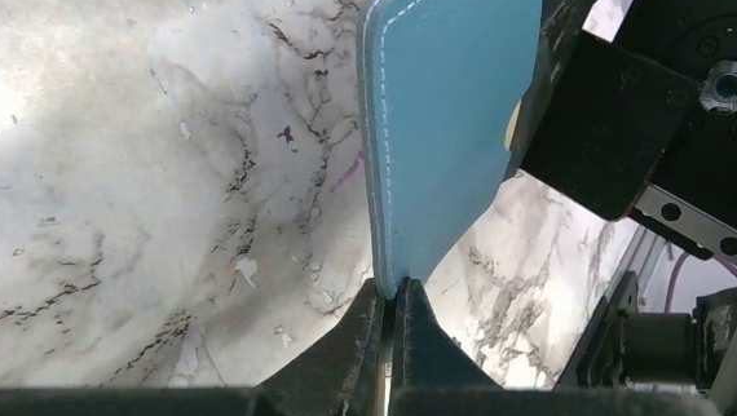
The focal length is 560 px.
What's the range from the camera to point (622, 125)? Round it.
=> Somewhere near 7 inches.
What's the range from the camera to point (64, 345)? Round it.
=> Somewhere near 5 inches.
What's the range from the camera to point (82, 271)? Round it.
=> Somewhere near 5 inches.
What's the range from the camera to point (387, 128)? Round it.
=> Somewhere near 4 inches.
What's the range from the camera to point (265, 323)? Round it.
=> Somewhere near 7 inches.
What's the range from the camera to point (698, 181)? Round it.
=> Somewhere near 7 inches.
